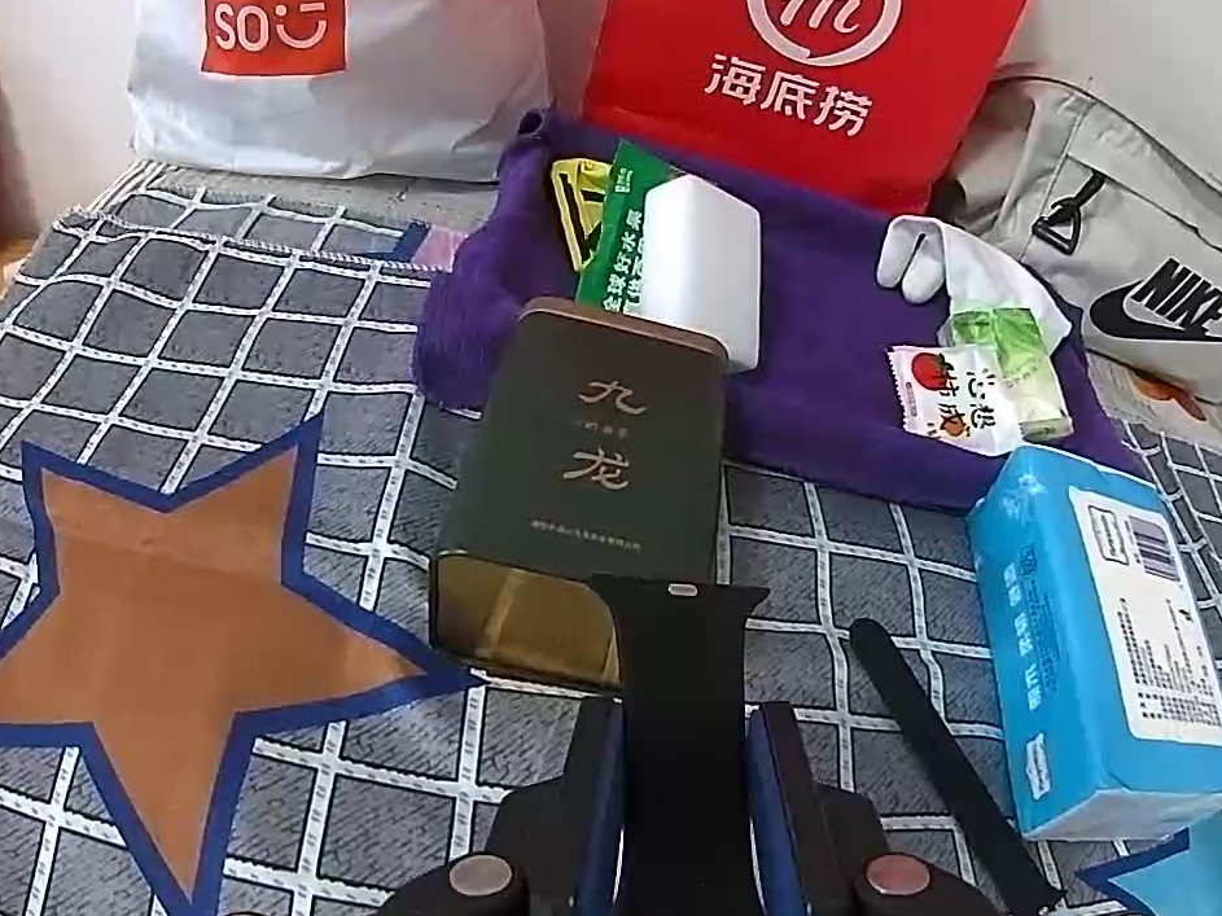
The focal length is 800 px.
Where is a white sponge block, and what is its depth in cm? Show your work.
Position in the image: (697, 271)
Opposite edges: (640, 264), (759, 278)
Size in pixels = sqrt((759 - 640)^2 + (278 - 264)^2) = 120 px
Actual size: about 5.4 cm
Distance from the camera = focal length * actual size / size in pixels = 800 * 5.4 / 120 = 36.0 cm
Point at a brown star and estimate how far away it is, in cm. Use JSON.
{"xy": [179, 608], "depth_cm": 22.7}
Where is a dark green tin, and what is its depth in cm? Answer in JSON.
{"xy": [587, 465], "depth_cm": 23.5}
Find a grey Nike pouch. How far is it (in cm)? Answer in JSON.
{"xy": [1151, 258], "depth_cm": 46.0}
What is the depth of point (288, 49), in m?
0.301
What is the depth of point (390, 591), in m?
0.256
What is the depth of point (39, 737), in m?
0.183
